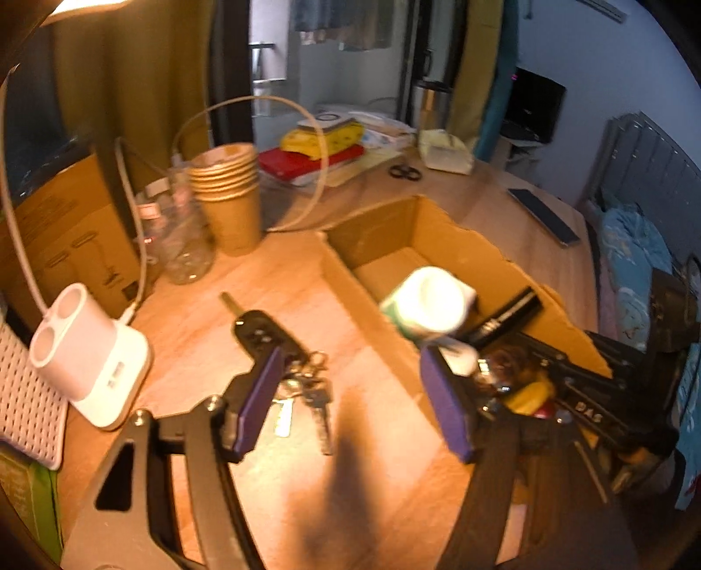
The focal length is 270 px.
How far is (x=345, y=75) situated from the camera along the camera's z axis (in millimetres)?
1938

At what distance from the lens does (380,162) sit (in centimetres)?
46.6

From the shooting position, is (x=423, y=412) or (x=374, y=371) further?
(x=374, y=371)

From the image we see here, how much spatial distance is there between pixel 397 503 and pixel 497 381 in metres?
0.106

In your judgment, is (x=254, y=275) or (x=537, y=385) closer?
(x=537, y=385)

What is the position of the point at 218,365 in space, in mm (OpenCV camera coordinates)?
(-108, 68, 198)

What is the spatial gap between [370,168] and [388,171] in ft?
0.109

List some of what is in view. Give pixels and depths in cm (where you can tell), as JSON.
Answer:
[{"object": "white charging stand", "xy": [88, 355]}, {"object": "clear bottle", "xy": [184, 237]}, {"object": "open cardboard box", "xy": [443, 246], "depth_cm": 26.2}]

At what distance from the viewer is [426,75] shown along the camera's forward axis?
2.723 feet

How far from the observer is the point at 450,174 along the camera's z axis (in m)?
0.467

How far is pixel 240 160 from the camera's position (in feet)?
0.698

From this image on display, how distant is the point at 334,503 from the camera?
13.4cm

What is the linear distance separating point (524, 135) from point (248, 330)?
160.1 centimetres

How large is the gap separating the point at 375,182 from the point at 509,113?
163.7cm

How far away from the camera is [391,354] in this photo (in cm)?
18.4

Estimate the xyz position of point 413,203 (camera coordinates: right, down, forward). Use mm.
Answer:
(67, -83, 261)

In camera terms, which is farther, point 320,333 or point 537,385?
point 320,333

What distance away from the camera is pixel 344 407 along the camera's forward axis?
18.4 centimetres
